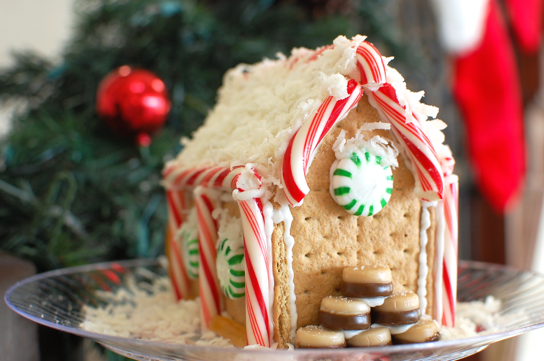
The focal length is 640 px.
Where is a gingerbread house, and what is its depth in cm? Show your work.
Location: (311, 192)
Endpoints: (169, 270), (439, 120)
Span in the image = √((439 - 169)² + (270 - 120)²) = 309 px
Actual span ≈ 11.5 cm
Depth = focal length · actual span / span in the image = 640 · 11.5 / 309 = 23.8 cm
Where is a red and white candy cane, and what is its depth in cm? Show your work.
Location: (256, 274)
Endpoints: (252, 197), (261, 344)
Span in the image = √((261 - 252)² + (344 - 197)²) = 147 px
Actual span ≈ 5.2 cm
Depth = focal length · actual span / span in the image = 640 · 5.2 / 147 = 22.6 cm
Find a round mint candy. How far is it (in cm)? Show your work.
Location: (361, 183)
Endpoints: (346, 154), (377, 212)
Span in the image = √((377 - 346)² + (212 - 154)²) = 66 px
Actual span ≈ 2.4 cm
Depth = focal length · actual span / span in the image = 640 · 2.4 / 66 = 23.3 cm
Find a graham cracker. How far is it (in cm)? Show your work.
Location: (346, 234)
Endpoints: (278, 345), (398, 156)
Span in the image = √((398 - 278)² + (345 - 156)²) = 224 px
Actual span ≈ 8.3 cm
Depth = focal length · actual span / span in the image = 640 · 8.3 / 224 = 23.7 cm
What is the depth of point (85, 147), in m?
0.34
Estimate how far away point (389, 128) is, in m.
0.23
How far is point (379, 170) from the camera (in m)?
0.23
